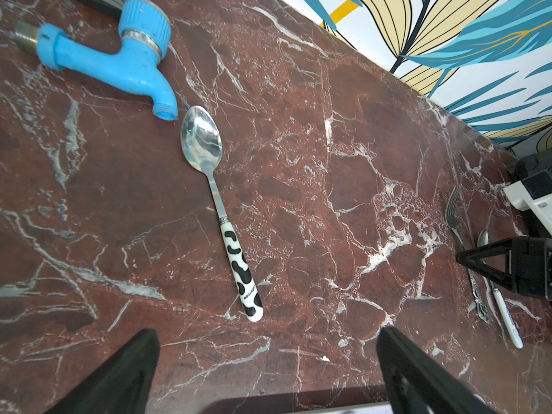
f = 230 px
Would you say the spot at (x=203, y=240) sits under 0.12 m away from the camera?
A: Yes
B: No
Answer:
B: No
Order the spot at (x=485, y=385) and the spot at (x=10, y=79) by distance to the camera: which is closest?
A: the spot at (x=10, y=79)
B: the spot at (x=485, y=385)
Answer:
A: the spot at (x=10, y=79)
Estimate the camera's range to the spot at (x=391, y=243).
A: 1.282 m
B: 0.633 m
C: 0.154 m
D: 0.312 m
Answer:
D: 0.312 m
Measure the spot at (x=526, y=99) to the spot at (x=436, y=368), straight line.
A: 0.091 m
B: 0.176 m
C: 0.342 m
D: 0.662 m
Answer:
D: 0.662 m
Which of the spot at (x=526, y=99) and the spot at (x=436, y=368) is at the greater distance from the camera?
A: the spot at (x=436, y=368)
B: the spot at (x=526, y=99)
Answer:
B: the spot at (x=526, y=99)
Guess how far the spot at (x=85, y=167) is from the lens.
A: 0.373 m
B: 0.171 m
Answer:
B: 0.171 m
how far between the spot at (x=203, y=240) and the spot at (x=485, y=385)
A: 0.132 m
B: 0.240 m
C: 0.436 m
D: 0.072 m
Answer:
C: 0.436 m
